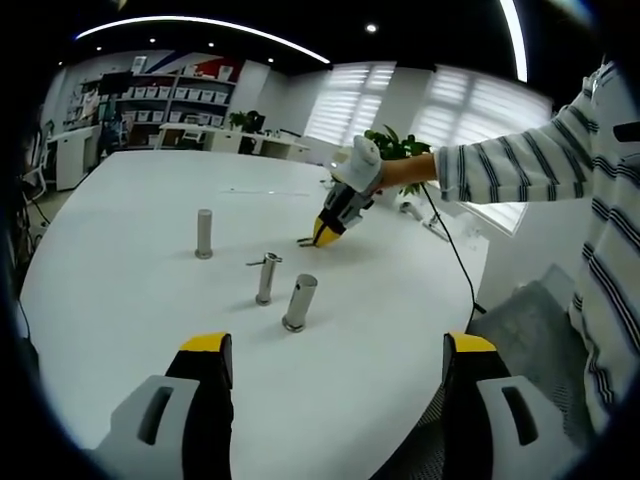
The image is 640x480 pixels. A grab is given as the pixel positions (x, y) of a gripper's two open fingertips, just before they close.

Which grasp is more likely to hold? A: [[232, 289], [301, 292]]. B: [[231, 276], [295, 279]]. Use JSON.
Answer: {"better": "B", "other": "slips"}

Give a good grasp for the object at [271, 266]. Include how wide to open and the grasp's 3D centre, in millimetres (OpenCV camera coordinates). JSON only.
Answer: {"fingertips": [[260, 266], [273, 293]], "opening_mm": 45, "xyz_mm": [-73, 37, 217]}

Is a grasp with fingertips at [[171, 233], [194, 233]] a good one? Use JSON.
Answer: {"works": false, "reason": "finger_hits_object"}

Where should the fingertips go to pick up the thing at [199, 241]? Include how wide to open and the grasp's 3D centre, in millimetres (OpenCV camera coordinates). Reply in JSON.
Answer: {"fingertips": [[189, 232], [218, 233]], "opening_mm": 41, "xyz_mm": [-172, -15, 242]}

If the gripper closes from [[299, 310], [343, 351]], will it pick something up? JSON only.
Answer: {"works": false, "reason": "finger_hits_object"}

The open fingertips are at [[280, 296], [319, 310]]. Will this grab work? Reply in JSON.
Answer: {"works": true}

